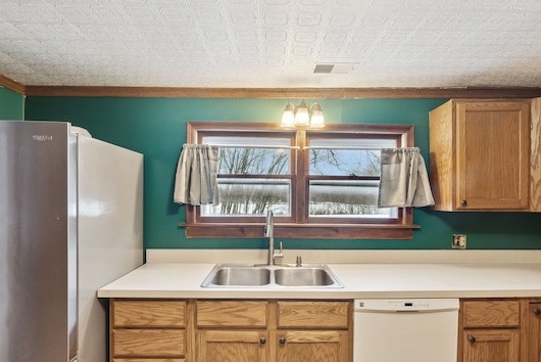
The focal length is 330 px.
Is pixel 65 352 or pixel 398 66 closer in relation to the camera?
pixel 65 352

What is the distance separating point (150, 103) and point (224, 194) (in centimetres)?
89

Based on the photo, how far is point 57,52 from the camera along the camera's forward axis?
6.41 ft

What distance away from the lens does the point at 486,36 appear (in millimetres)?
1667

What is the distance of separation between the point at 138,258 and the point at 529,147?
2.79 metres

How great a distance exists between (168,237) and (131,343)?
0.85m

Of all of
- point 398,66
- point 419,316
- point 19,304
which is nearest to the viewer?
point 19,304

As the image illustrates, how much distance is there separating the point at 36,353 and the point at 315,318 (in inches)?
53.0

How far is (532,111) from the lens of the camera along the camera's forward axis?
83.7 inches

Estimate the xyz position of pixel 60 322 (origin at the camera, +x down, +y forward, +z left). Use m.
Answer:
(0.65, 1.51, 0.96)

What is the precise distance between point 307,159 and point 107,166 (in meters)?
1.38

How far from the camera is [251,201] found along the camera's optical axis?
8.47ft

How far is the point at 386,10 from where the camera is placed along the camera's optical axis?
4.77 ft

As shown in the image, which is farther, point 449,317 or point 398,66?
point 398,66

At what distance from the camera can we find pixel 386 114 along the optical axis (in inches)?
98.9

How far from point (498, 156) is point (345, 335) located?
154cm

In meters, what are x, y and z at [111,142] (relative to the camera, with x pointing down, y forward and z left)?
(-0.29, 2.56, 1.21)

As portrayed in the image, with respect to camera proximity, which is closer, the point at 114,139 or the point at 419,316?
the point at 419,316

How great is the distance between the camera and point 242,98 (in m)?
2.53

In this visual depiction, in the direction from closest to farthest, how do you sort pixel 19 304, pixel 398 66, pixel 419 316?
pixel 19 304
pixel 419 316
pixel 398 66

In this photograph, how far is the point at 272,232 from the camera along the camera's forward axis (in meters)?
2.34

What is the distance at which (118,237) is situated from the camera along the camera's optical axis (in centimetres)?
205

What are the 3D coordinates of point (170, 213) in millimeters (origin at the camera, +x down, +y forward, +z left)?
(250, 2522, 760)
